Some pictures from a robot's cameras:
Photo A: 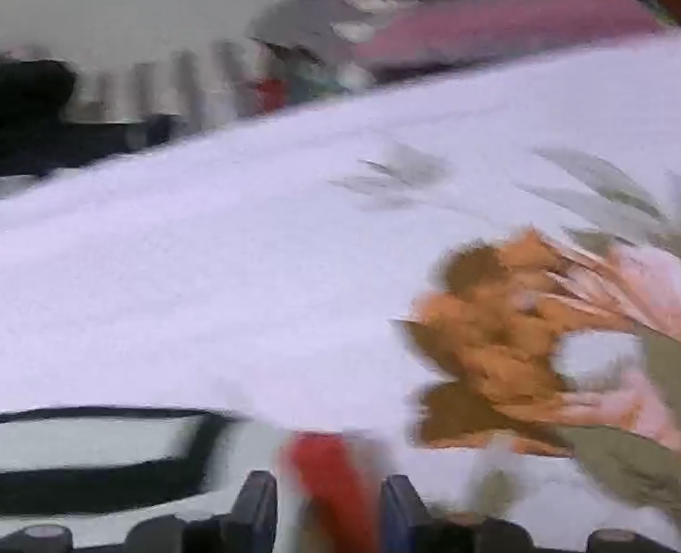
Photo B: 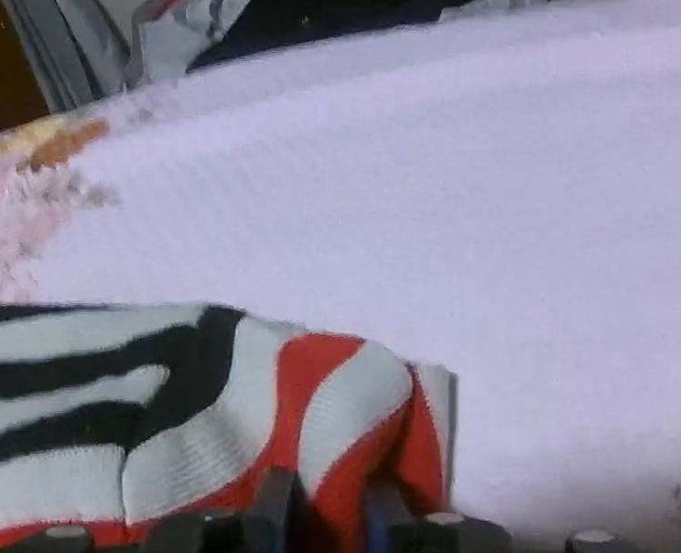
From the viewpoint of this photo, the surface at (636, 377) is 17.6 centimetres away.
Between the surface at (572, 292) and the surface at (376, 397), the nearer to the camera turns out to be the surface at (376, 397).
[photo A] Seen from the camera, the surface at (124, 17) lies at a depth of 157.1 centimetres.
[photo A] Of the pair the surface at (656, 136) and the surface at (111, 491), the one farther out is the surface at (656, 136).
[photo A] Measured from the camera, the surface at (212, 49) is 157.5 centimetres away.
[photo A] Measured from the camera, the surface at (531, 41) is 78.3 centimetres away.
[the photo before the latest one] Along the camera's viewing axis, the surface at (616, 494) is 17.7 centimetres out.
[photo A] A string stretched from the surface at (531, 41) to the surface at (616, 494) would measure 71.8 centimetres.
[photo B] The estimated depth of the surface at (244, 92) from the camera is 36.2 centimetres.
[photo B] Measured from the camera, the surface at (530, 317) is 20.1 centimetres away.
